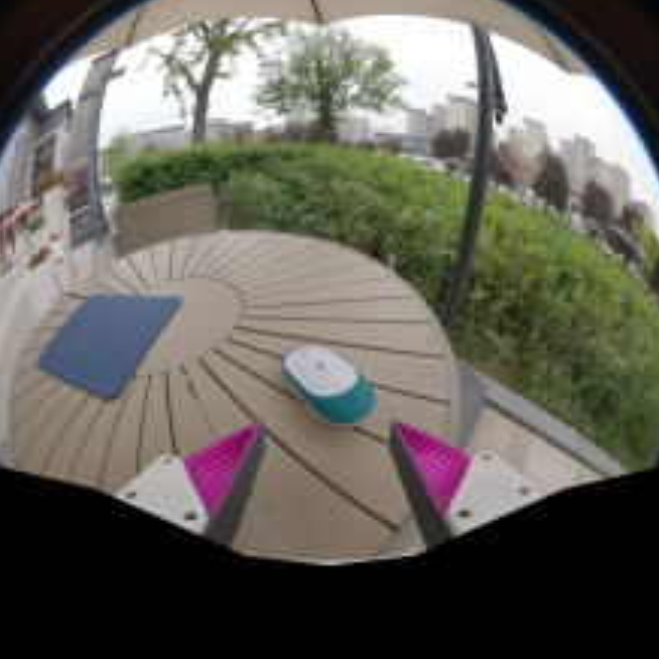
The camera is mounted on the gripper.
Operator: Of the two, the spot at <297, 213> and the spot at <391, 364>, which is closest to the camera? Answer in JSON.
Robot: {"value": "spot at <391, 364>"}
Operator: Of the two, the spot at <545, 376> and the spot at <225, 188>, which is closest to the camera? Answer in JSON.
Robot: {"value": "spot at <545, 376>"}
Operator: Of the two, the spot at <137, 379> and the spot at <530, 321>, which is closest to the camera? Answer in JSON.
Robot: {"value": "spot at <137, 379>"}
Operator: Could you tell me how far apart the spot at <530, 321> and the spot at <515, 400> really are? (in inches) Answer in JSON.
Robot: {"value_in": 17.7}
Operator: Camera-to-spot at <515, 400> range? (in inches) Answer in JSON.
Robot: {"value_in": 44.4}
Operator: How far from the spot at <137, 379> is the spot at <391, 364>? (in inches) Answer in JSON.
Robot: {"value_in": 11.6}
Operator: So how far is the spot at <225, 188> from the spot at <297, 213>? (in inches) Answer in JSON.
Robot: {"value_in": 43.0}
